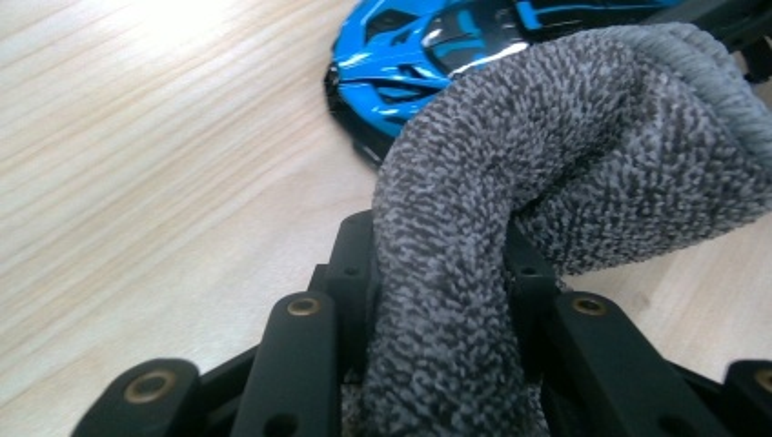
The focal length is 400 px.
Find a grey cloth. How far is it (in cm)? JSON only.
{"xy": [547, 155], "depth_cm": 7.8}
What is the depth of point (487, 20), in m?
0.132
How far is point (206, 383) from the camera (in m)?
0.061
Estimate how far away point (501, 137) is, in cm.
7.4
